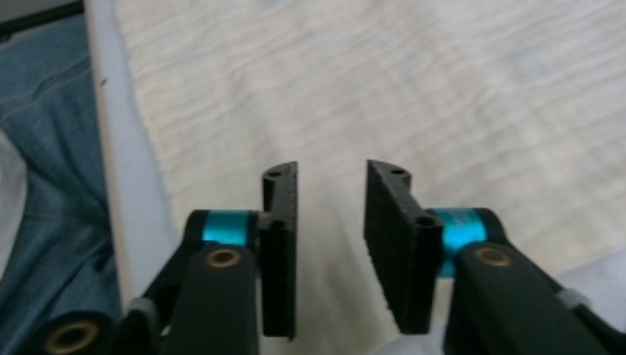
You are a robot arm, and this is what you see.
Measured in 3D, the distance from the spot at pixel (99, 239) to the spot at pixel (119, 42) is 0.14 meters.
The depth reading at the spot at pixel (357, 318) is 0.12 meters.
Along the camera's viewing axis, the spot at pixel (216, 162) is 0.15 meters out.
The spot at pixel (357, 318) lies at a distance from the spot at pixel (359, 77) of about 0.10 meters.
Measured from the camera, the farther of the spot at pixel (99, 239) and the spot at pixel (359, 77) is the spot at pixel (99, 239).
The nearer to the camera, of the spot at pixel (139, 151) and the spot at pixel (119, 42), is the spot at pixel (139, 151).
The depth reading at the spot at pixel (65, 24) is 0.34 meters.
